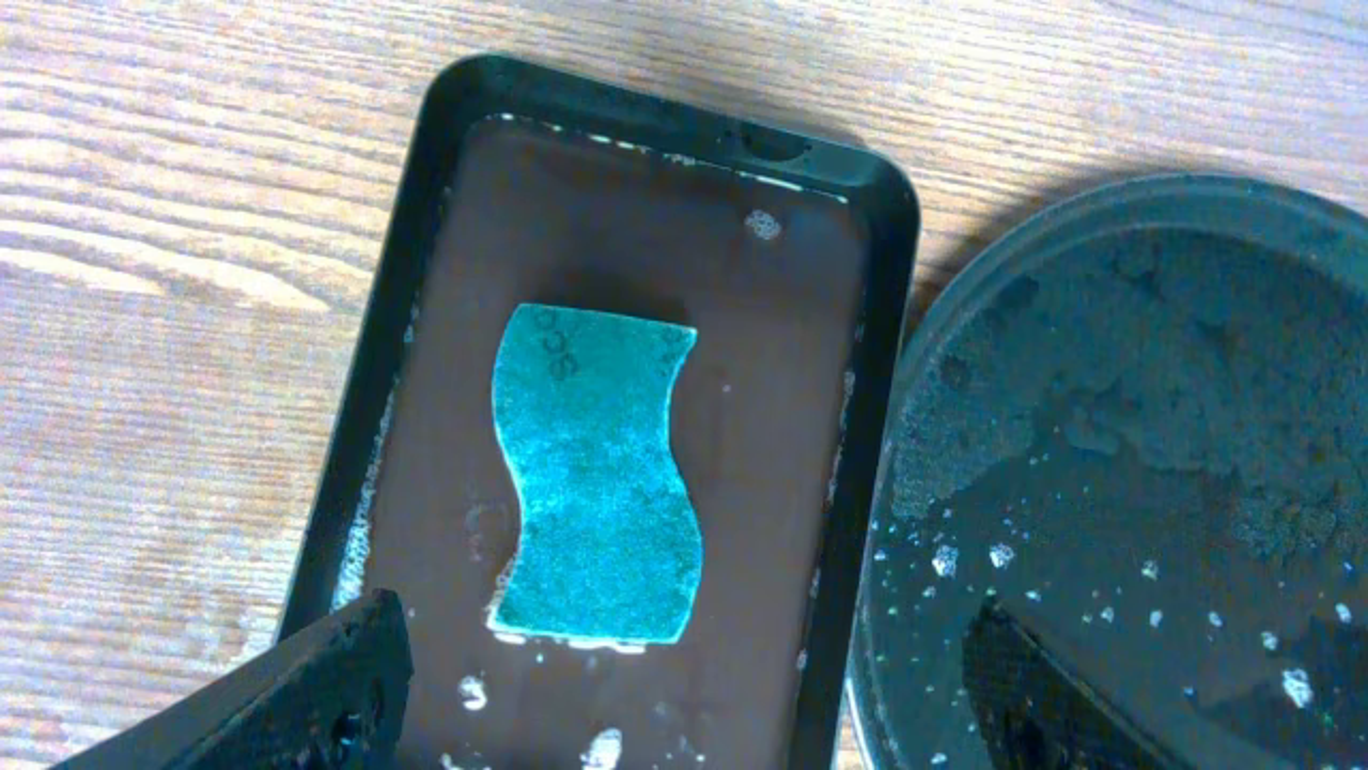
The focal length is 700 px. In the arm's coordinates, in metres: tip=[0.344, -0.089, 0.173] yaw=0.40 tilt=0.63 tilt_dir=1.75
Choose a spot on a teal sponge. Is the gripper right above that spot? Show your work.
Teal sponge: pixel (601, 475)
Where the gripper would land: (619, 547)
Error right in the image ≈ -0.007 m
Error up in the image ≈ 0.025 m
Image right, in the arm's axes = (cos(yaw), sin(yaw)) = (cos(0.40), sin(0.40)) = (0.921, 0.389)
Image up, in the arm's axes = (-sin(yaw), cos(yaw)) = (-0.389, 0.921)
Move = error right × image right + error up × image up = -0.007 × (0.921, 0.389) + 0.025 × (-0.389, 0.921) = (-0.016, 0.020) m
Target = tip + move = (0.344, -0.089) + (-0.016, 0.020) = (0.328, -0.069) m
Distance to move = √((-0.016)² + 0.020²) = 0.026 m
Lined up (within 0.02 m)? 0.026 ≥ 0.02, so no
